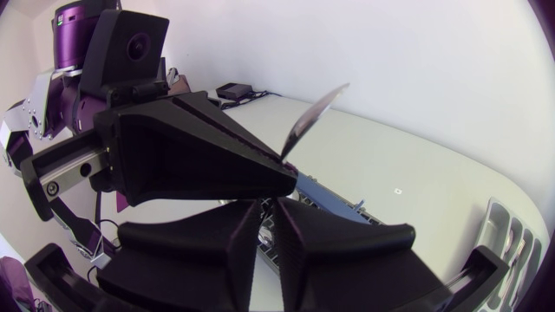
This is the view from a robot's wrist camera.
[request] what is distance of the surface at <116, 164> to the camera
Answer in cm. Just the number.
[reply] 7.3
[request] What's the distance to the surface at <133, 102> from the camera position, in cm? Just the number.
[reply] 9.3
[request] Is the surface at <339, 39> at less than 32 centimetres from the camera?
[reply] No
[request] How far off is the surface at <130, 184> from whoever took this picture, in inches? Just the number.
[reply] 3.1
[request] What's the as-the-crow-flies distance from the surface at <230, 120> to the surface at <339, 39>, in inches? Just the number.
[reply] 25.5
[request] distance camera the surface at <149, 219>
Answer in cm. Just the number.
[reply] 47.3
